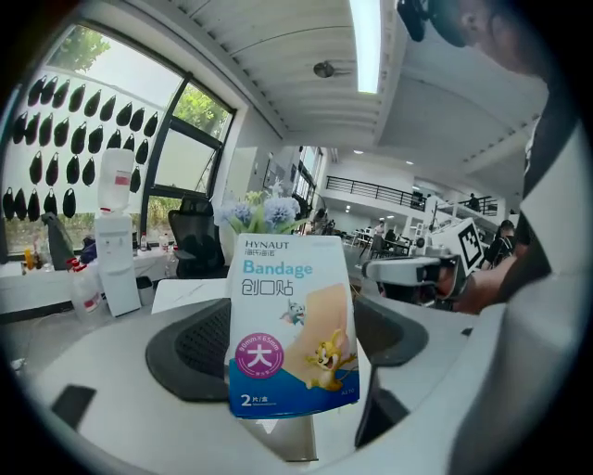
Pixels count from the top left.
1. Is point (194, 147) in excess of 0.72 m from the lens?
Yes
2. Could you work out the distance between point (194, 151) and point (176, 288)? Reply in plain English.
Point (194, 151) and point (176, 288) sit about 1.97 m from each other.
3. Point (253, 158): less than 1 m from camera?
No
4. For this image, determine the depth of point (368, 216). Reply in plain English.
From where the picture was taken, point (368, 216) is about 5.30 m away.
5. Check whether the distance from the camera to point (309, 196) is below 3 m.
No
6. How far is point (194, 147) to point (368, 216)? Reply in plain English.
Measured point to point, point (194, 147) and point (368, 216) are 5.84 m apart.
